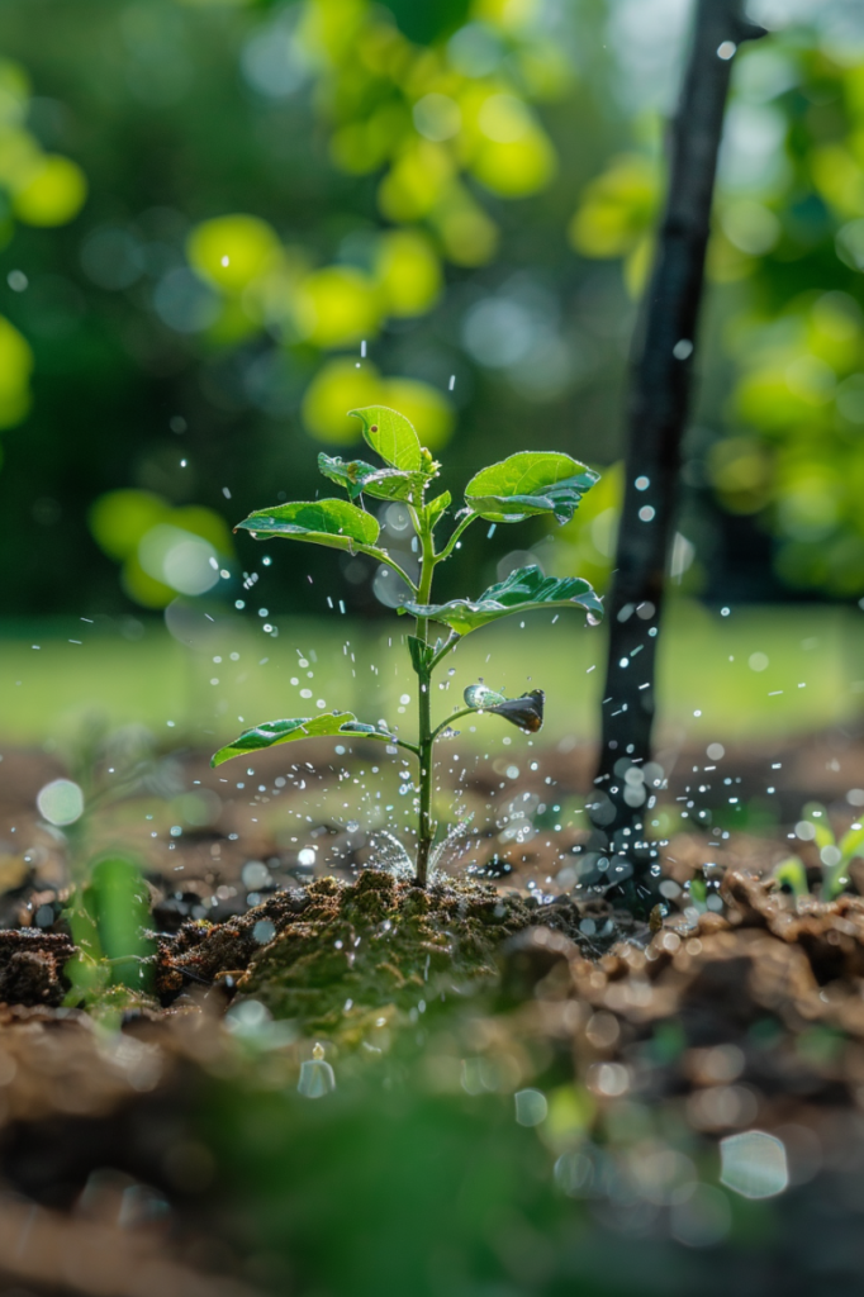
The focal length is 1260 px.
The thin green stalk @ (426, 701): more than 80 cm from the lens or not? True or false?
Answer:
False
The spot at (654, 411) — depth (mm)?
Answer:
686 mm
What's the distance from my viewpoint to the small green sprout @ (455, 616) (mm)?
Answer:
489 mm
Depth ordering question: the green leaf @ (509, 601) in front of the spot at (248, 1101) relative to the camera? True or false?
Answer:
False
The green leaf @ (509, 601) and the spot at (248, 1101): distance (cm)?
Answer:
23 cm
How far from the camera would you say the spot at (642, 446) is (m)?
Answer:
0.69 m
